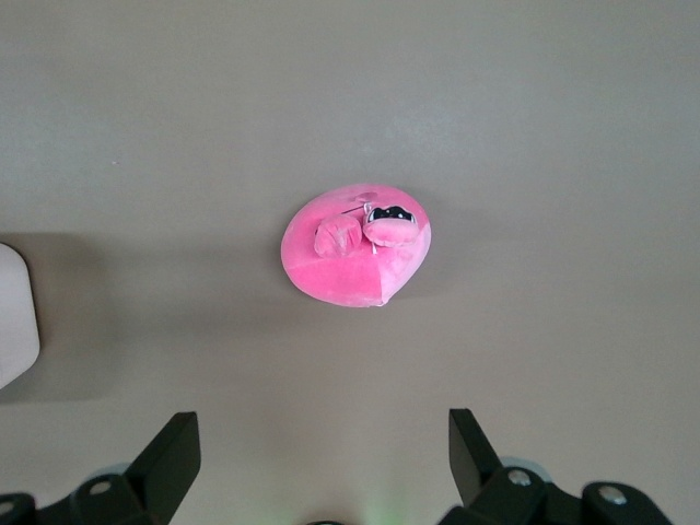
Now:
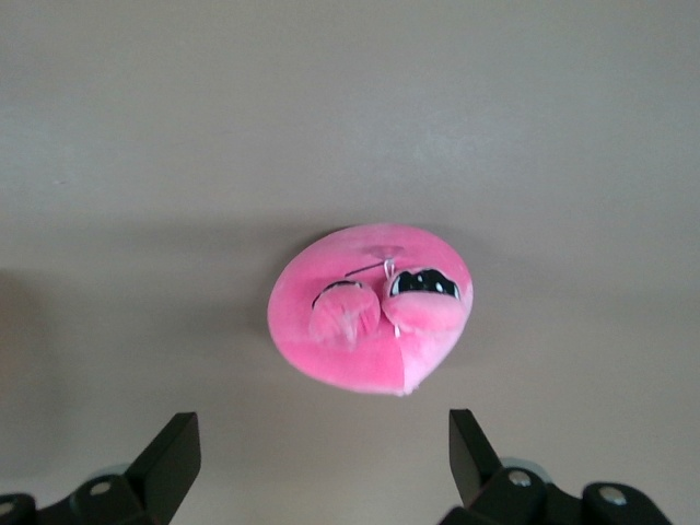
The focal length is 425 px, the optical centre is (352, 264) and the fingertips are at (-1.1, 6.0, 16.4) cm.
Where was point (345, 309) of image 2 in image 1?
[338, 227]
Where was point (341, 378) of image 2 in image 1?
[337, 290]
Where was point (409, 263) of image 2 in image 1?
[381, 204]
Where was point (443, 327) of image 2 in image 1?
[403, 239]
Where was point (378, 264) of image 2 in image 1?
[360, 207]
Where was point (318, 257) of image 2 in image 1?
[318, 206]
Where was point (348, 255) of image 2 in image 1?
[339, 202]
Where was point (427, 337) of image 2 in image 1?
[394, 253]
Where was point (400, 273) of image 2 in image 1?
[374, 209]
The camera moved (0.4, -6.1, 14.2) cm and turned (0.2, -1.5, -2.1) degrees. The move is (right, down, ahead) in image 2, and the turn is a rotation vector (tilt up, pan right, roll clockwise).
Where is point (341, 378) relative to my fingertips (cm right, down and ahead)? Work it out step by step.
Match in image 1: (337, 290)
Lens distortion: small
Corrected for the turn = (337, 290) rotated by (-0.2, 1.5, 2.1) degrees = (347, 291)
Parallax in y = 291 - 378 = -87 px
Pixels from centre = 291 - 264 = 27 px
Depth = (focal length * move down - pixels from centre * move ahead) / parallax = (425 * (-6.1) - 27 * 14.2) / (-87) = (-2592.5 - 383.4) / (-87) = -2975.9 / (-87) = 34.2 cm
Right of the camera = (x - centre x) * depth / focal length = (341 - 352) * 34.2 / 425 = -0.9 cm
Down from the camera = (y - centre y) * depth / focal length = (378 - 264) * 34.2 / 425 = 9.2 cm
From the fingertips = (right, down, depth) - fingertips = (-0.9, 9.2, 34.2) - (-1.1, 6.0, 16.4) = (0.2, 3.2, 17.8) cm
Would the fingertips close on that exact spot? no
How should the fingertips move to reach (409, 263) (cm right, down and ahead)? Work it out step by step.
Match in image 1: (381, 204)
Lens distortion: small
Corrected for the turn = (381, 204) rotated by (-0.2, 1.5, 2.1) degrees = (394, 207)
Parallax in y = 207 - 263 = -56 px
Pixels from centre = 207 - 264 = -57 px
Depth = (focal length * move down - pixels from centre * move ahead) / parallax = (425 * (-6.1) - (-57) * 14.2) / (-56) = (-2592.5 - (-809.4)) / (-56) = -1783.1 / (-56) = 31.8 cm
Right of the camera = (x - centre x) * depth / focal length = (409 - 352) * 31.8 / 425 = 4.3 cm
Down from the camera = (y - centre y) * depth / focal length = (263 - 264) * 31.8 / 425 = -0.1 cm
From the fingertips = (right, down, depth) - fingertips = (4.3, -0.1, 31.8) - (-1.1, 6.0, 16.4) = (5.4, -6.1, 15.4) cm
Would the fingertips close on that exact spot? no
